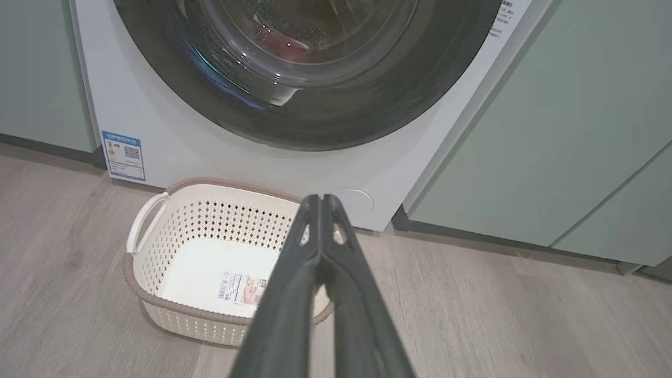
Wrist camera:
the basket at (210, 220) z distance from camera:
58.8 centimetres.
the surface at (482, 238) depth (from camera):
84.3 centimetres.
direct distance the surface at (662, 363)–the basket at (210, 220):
113.2 centimetres.
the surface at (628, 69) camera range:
47.0 centimetres.
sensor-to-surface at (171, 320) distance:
42.2 centimetres.
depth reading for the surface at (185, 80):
44.4 centimetres.
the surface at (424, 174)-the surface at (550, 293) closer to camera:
The surface at (424, 174).
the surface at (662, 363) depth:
76.9 centimetres.
